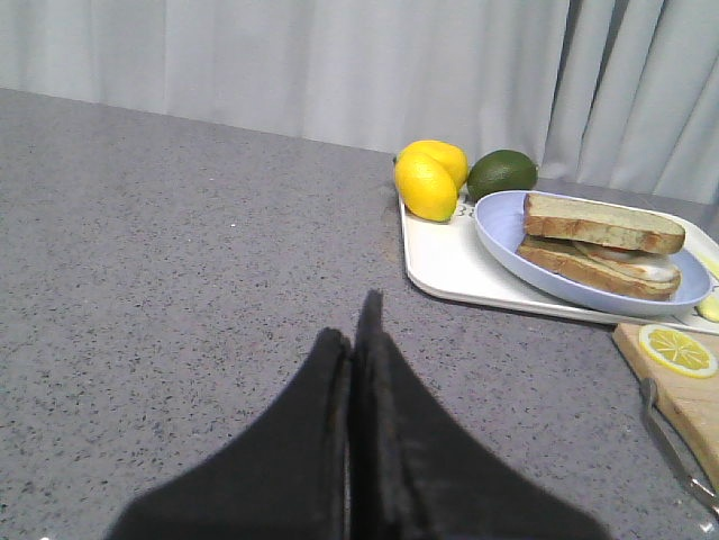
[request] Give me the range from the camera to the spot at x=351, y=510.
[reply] 90 mm
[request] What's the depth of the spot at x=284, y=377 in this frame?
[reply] 357 mm
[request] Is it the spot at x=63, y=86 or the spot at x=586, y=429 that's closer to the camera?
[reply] the spot at x=586, y=429
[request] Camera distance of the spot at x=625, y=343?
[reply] 436 mm
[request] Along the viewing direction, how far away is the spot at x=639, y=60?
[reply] 712 mm
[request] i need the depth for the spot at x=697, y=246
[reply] 652 mm
